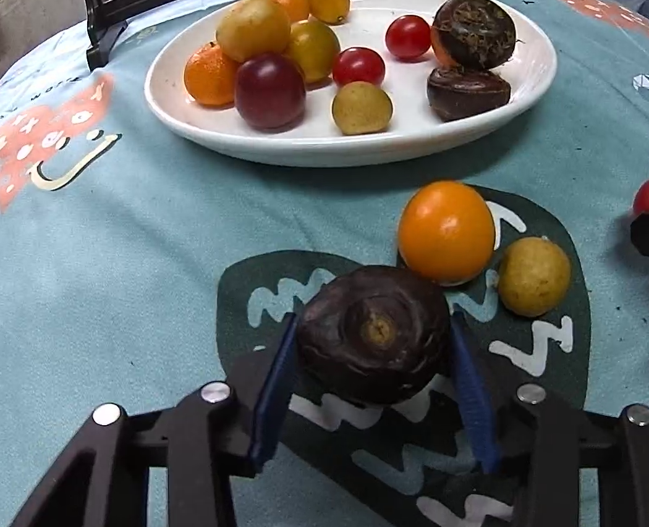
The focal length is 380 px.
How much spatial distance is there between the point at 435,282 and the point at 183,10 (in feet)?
1.424

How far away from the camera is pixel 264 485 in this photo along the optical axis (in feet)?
0.339

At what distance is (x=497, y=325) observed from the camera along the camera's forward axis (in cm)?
12.3

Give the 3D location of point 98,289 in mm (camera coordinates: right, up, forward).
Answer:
(-101, -14, 148)

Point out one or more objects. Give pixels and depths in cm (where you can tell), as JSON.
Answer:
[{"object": "small yellow-brown fruit", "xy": [534, 275], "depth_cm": 10.9}, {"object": "dark brown water chestnut", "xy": [372, 332]}, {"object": "orange fruit", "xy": [446, 230], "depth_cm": 11.3}, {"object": "white oval plate", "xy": [532, 80]}, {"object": "dark plum", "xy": [269, 92], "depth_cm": 16.2}]

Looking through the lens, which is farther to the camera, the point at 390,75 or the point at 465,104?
the point at 390,75

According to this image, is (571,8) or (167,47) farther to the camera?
(571,8)

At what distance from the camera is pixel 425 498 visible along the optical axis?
0.095m

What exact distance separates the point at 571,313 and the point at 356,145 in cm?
10.2

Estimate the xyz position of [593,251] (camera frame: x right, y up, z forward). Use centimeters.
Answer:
(11.1, 0.3, 13.0)

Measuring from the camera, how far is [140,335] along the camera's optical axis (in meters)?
0.135

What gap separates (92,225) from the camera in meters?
0.170

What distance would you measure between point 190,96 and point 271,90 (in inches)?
2.99

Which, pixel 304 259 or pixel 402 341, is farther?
pixel 304 259

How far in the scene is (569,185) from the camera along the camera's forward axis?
15.0 centimetres

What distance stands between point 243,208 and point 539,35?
8.01 inches

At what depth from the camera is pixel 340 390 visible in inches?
4.21

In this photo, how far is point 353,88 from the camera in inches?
6.18
